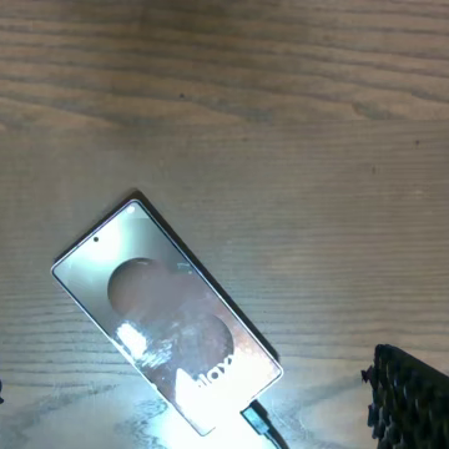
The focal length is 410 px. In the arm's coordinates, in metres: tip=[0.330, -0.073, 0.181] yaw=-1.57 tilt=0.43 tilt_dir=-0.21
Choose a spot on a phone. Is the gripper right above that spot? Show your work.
Phone: pixel (132, 278)
Where the gripper would land: (168, 264)
Offset right in the image ≈ -0.023 m
Offset up in the image ≈ -0.010 m
Image right, in the arm's axes = (cos(yaw), sin(yaw)) = (cos(-1.57), sin(-1.57)) = (0.001, -1.000)
Image up, in the arm's axes = (-sin(yaw), cos(yaw)) = (1.000, 0.001)
Move = offset right * image right + offset up * image up = -0.023 * (0.001, -1.000) + (-0.010) * (1.000, 0.001) = (-0.010, 0.023) m
Goal = tip + move = (0.330, -0.073) + (-0.010, 0.023) = (0.320, -0.050) m
Length of the move = sqrt((-0.010)^2 + 0.023^2) = 0.025 m
Lined up (within 0.02 m)? 0.025 >= 0.02, so no
